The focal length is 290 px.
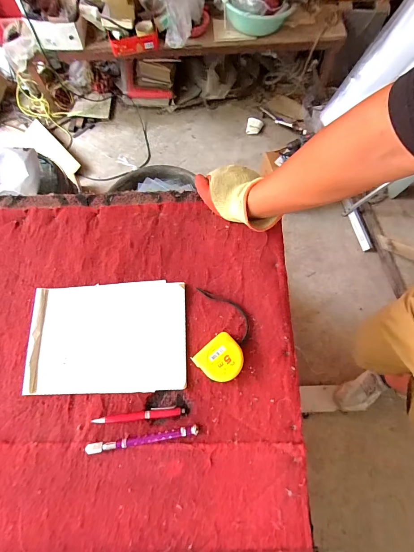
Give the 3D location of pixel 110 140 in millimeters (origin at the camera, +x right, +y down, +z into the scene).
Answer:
(-587, -831, 1771)

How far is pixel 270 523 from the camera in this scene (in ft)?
1.320

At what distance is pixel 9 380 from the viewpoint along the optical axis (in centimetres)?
48.0

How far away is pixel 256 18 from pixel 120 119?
3.041ft

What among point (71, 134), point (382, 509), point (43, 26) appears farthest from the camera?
point (71, 134)

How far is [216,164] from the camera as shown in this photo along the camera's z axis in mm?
1686

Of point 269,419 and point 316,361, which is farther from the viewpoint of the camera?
point 316,361

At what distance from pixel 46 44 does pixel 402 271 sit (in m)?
2.076

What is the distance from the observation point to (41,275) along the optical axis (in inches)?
21.15

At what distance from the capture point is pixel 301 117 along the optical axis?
1773 millimetres

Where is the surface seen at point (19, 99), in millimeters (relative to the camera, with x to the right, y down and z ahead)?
(-1192, -1127, 1847)

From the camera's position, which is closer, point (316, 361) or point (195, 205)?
point (195, 205)

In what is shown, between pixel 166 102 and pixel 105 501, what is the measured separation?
78.28 inches

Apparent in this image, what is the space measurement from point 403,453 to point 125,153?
78.86 inches

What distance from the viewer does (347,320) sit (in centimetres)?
132.6

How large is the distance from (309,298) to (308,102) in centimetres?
126.4

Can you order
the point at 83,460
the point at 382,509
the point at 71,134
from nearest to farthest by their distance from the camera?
1. the point at 83,460
2. the point at 382,509
3. the point at 71,134

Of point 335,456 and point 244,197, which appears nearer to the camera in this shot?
point 244,197

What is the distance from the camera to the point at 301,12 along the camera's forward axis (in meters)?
1.500

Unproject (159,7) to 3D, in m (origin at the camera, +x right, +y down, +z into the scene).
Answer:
(-0.240, -1.351, 1.457)

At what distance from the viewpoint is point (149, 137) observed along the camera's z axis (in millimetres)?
1772

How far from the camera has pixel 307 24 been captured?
152.9cm

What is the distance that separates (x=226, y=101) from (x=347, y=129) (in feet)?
5.851
